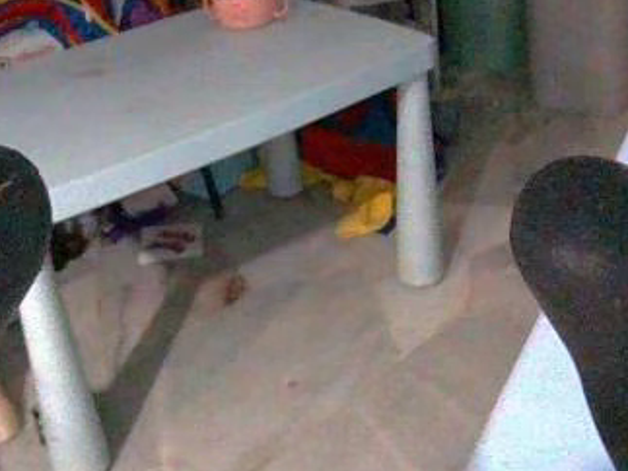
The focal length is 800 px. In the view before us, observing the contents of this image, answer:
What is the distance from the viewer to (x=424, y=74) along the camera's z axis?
46.07 inches

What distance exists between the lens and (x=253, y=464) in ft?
3.616

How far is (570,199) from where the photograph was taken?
0.310 feet

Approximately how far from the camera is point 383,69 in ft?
3.675

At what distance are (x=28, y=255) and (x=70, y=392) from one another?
985 millimetres

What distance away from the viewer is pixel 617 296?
0.087 m

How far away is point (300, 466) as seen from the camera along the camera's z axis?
109.5cm

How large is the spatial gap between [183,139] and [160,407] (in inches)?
17.24

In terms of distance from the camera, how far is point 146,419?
117.2 centimetres

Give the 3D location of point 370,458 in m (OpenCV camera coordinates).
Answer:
(0.071, 0.291, 1.100)

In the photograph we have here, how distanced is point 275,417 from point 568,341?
1.093 meters

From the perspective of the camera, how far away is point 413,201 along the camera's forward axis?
125.9 centimetres

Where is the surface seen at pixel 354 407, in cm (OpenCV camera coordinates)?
(5.5, 24.0, 116.8)

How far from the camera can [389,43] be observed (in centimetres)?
115.9

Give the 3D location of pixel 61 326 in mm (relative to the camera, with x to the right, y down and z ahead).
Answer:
(-314, 112, 979)
